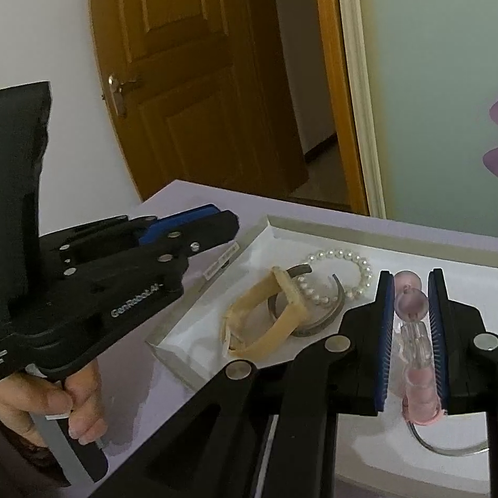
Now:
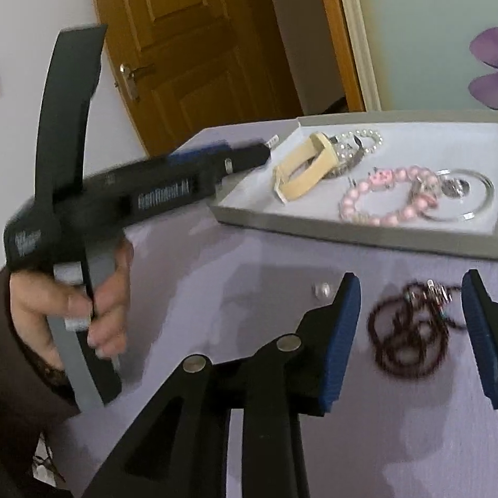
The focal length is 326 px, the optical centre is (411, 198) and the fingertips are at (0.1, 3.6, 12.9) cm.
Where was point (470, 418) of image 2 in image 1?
out of view
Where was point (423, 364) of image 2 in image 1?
out of view
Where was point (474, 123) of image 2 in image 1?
[497, 268]
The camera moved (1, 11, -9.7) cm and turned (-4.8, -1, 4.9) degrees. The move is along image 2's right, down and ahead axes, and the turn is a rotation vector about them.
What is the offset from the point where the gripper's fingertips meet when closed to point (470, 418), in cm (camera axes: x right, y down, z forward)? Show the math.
In image 1: out of view, so can't triangulate
Depth by eye ~ 13.4 cm
Right of the camera ~ 3.0 cm
Down from the camera ~ 11.0 cm
Offset = (right, down, depth) - fingertips = (3.0, 11.0, 13.4) - (0.1, 3.6, 12.9) = (2.9, 7.4, 0.5) cm
Would the fingertips close on that exact spot? no
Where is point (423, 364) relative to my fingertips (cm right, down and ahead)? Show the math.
In image 1: out of view, so can't triangulate
Depth by eye ~ 16.3 cm
Right of the camera ~ 0.7 cm
Down from the camera ~ 9.2 cm
Offset = (right, down, depth) - fingertips = (0.7, 9.2, 16.3) - (0.1, 3.6, 12.9) = (0.6, 5.6, 3.4) cm
Would the fingertips close on that exact spot? no
